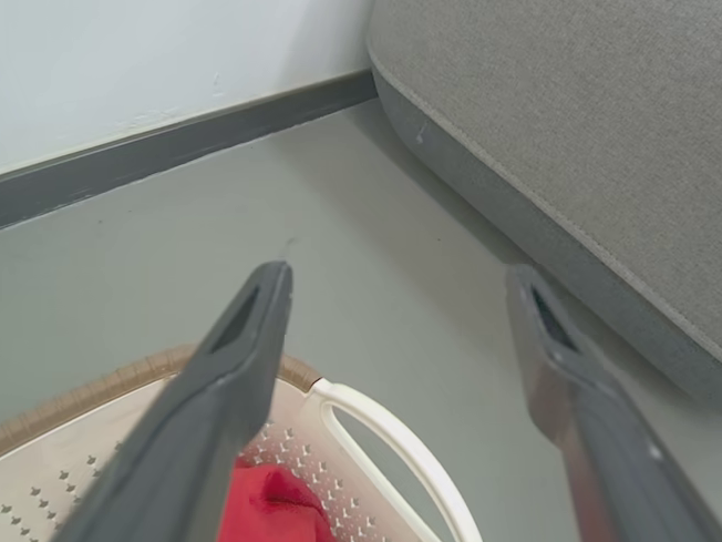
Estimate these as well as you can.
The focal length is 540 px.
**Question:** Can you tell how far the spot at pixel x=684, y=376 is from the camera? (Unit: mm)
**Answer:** 438

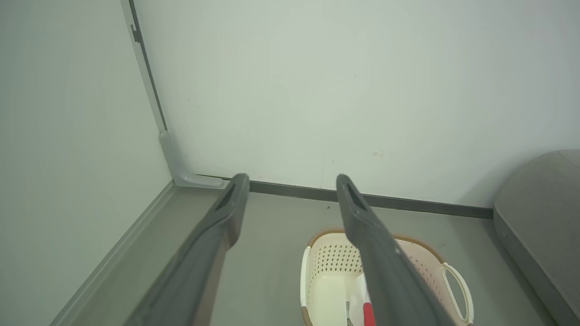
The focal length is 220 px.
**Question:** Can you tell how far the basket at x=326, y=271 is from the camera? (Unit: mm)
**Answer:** 550

